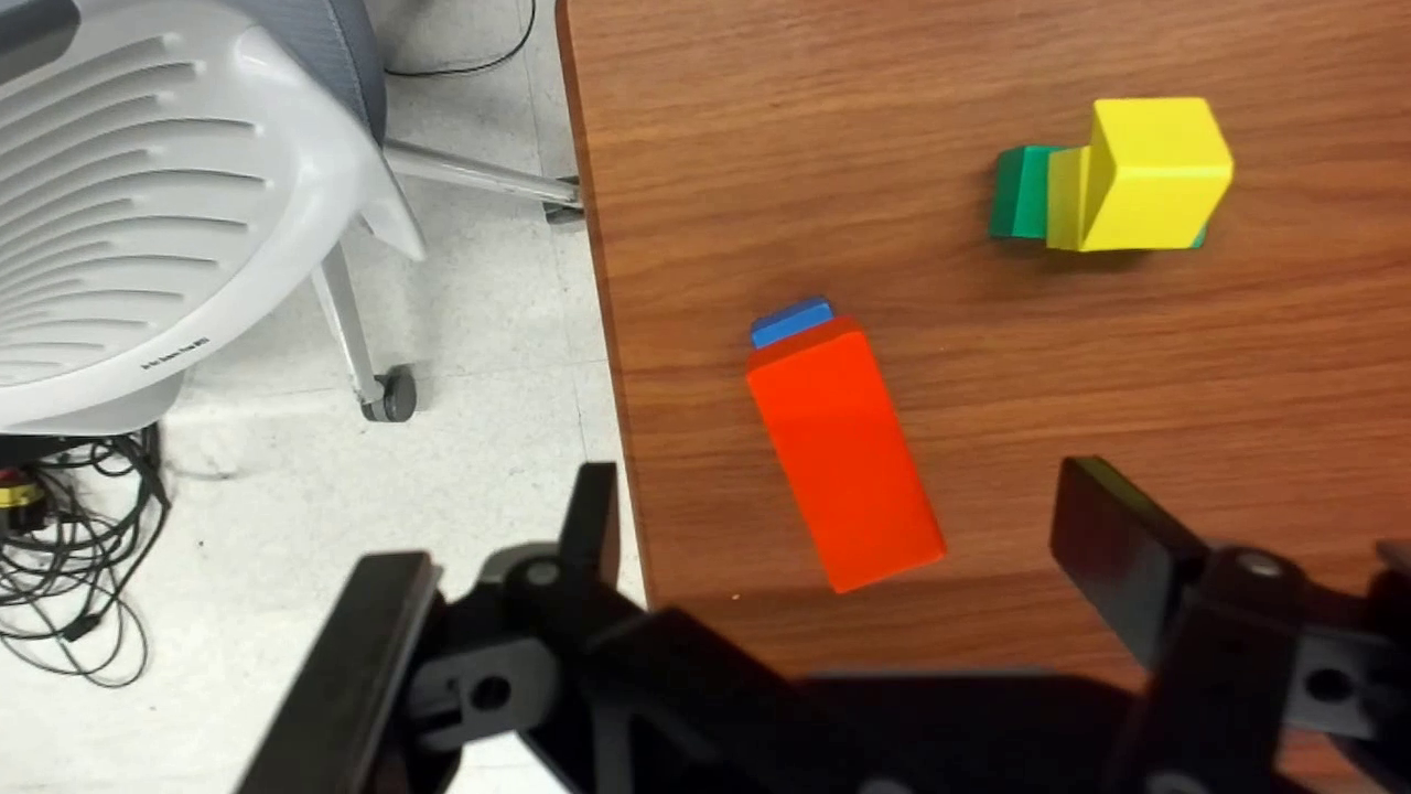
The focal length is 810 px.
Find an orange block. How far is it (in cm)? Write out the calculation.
Location: (844, 452)
Endpoints: (782, 465), (898, 420)
Size in the image = √((898 − 782)² + (465 − 420)²) = 124 px
Physical size ≈ 2.8 cm
Distance from the camera = focal length × physical size ÷ size in the image = 810 × 2.8 ÷ 124 = 18.3 cm
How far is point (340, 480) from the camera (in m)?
1.143
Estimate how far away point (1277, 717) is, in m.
0.081
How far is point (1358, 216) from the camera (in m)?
0.271
